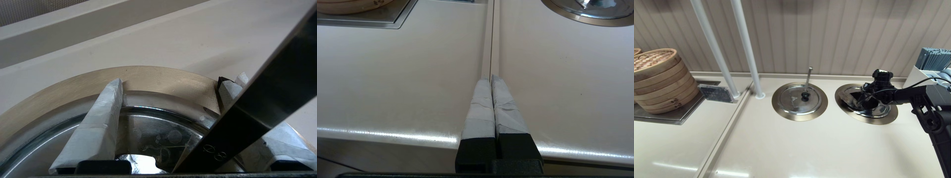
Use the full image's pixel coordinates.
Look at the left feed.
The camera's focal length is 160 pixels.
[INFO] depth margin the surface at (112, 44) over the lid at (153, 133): 0.032 metres
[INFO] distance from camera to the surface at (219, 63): 0.138 metres
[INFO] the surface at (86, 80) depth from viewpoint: 0.129 metres
